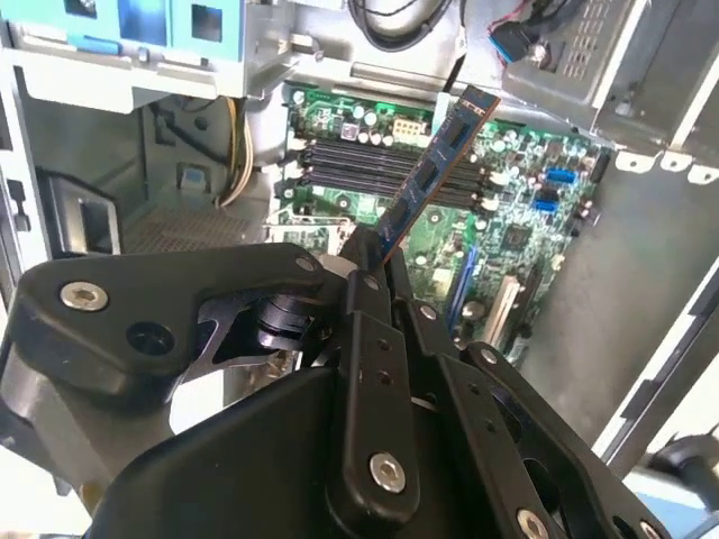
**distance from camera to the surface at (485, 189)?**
Approx. 336 mm

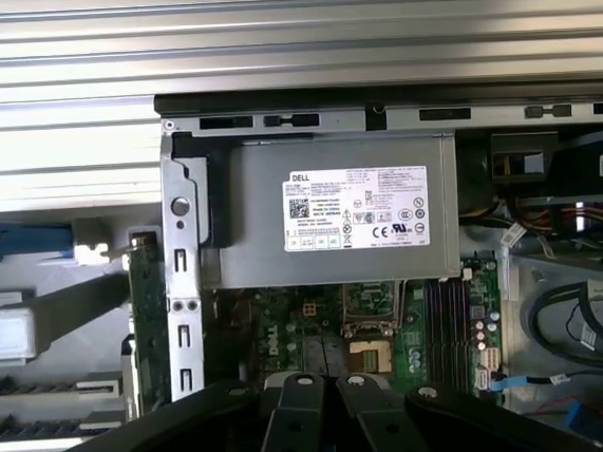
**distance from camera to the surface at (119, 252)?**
Approx. 277 mm

